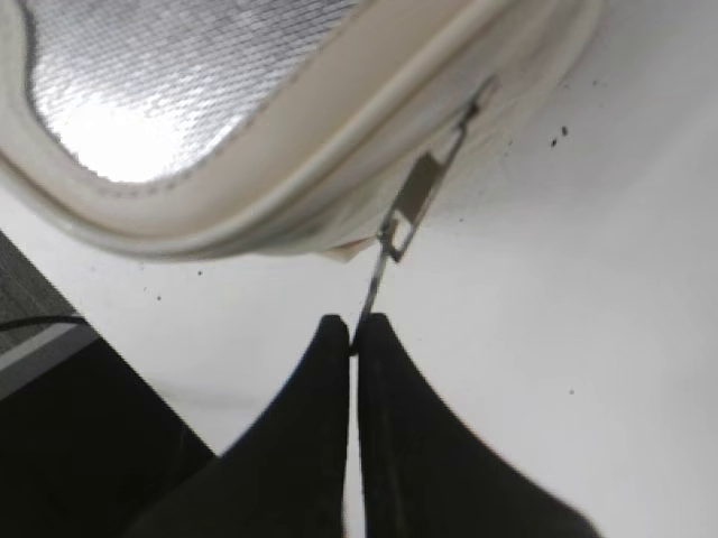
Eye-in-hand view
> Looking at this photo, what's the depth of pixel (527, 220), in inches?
Roughly 7.6 in from the viewpoint.
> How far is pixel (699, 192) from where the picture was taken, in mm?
178 mm from the camera.
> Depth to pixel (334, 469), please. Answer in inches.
Around 2.7 in.
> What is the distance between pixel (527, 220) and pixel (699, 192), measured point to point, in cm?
My estimate is 5.3 cm.
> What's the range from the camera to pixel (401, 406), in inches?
Depth: 3.3 in.
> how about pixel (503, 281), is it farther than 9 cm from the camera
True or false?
true
